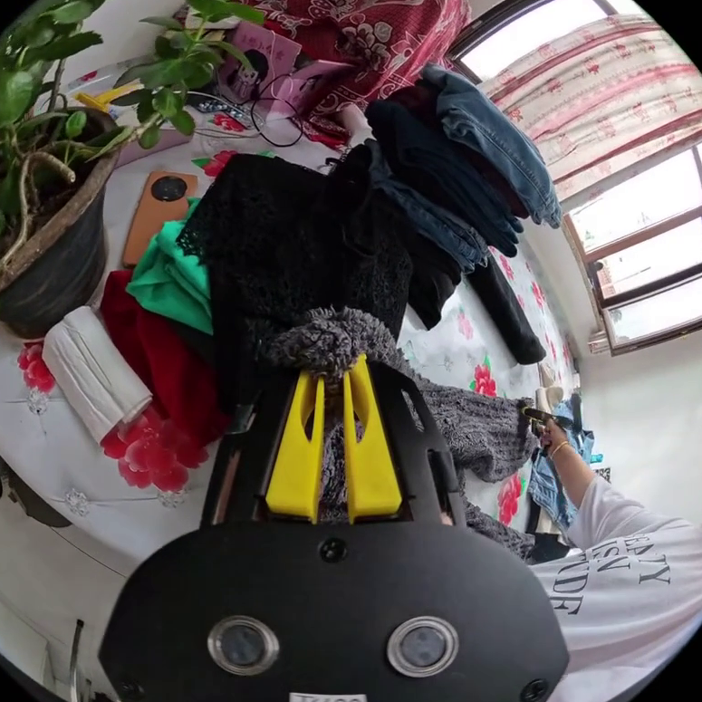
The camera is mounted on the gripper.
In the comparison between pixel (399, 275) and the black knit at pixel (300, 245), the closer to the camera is the black knit at pixel (300, 245).
